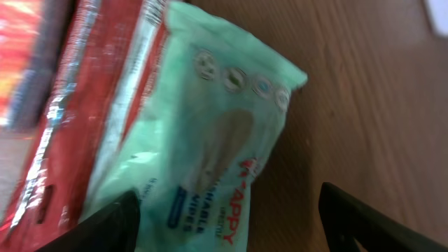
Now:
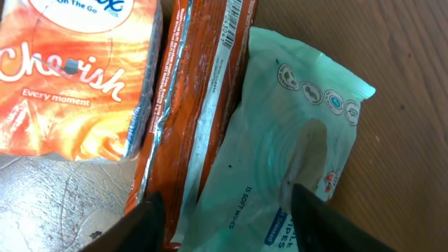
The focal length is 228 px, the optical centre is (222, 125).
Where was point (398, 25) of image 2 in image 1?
[333, 37]
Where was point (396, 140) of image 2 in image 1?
[325, 145]
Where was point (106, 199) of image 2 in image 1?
out of view
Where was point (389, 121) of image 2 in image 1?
[320, 126]
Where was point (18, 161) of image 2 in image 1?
out of view
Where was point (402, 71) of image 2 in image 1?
[334, 80]
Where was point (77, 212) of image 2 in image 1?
out of view
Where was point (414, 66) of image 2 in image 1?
[345, 77]
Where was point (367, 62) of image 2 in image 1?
[303, 66]
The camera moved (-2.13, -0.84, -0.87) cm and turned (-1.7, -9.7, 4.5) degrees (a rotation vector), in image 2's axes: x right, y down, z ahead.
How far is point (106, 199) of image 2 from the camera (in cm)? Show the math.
Same point in image 1: out of view, so can't triangulate
Estimated depth ≈ 11.0 cm
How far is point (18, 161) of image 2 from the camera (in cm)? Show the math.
Same point in image 1: out of view, so can't triangulate
Estimated depth ≈ 10.1 cm
